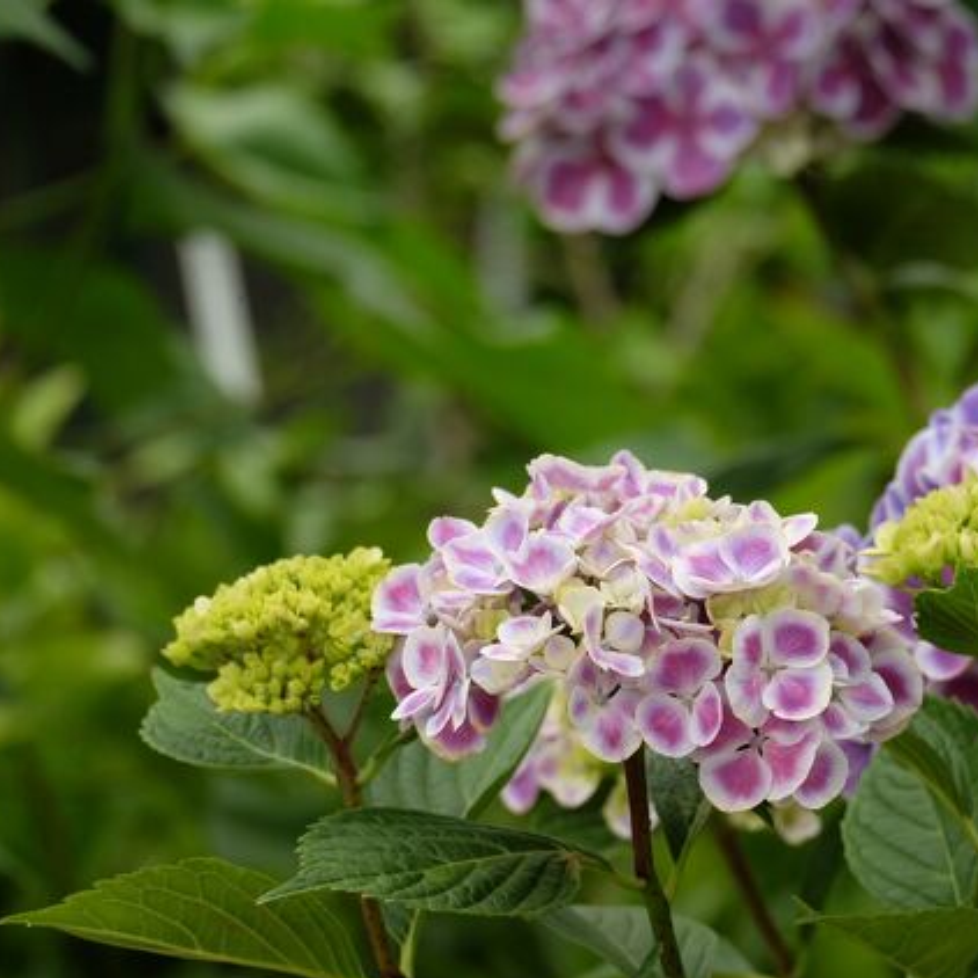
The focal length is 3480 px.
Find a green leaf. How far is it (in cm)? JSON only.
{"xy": [216, 923], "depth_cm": 89.5}
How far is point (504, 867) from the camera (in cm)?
88.4
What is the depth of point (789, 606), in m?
0.871
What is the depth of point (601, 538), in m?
0.885
